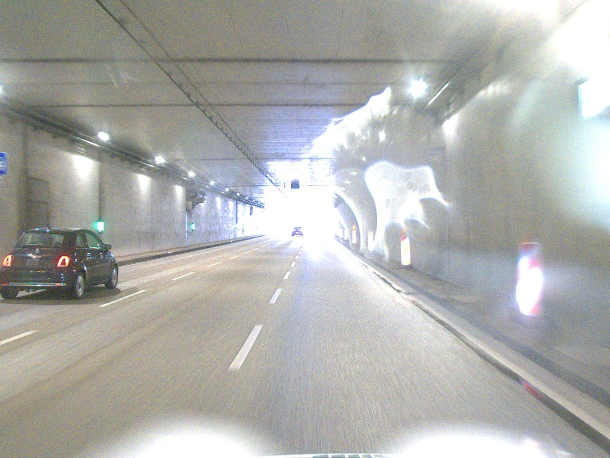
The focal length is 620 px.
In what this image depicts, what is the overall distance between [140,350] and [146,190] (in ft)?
85.9

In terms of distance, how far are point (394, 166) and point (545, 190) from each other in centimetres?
1814

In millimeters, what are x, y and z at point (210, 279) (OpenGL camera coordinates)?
(-2868, -1456, -18898)

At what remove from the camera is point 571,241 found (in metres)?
8.52

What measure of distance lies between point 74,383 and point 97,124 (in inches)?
692

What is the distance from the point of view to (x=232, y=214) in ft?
222

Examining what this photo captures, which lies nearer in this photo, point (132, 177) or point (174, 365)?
point (174, 365)

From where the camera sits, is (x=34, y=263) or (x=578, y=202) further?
(x=34, y=263)

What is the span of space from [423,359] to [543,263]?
294 cm

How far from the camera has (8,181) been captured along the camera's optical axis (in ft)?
60.1

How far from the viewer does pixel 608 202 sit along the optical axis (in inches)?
293

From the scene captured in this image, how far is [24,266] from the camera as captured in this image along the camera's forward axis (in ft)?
39.7

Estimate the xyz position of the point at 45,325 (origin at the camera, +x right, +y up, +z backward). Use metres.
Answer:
(-4.16, -1.47, -10.04)

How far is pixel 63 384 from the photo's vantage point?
626cm

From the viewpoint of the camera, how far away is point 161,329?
9.56 m

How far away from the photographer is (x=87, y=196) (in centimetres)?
2466

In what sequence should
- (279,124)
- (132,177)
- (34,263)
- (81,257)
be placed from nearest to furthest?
(34,263) < (81,257) < (279,124) < (132,177)

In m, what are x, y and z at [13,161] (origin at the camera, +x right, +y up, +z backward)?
(-8.66, 1.91, -18.67)

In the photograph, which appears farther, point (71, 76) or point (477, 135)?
point (71, 76)

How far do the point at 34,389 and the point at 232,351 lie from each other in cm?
249

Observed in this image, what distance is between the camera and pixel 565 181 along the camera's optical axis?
8.69m

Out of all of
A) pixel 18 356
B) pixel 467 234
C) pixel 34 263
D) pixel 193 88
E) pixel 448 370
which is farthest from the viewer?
pixel 193 88

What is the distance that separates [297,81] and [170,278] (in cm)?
718
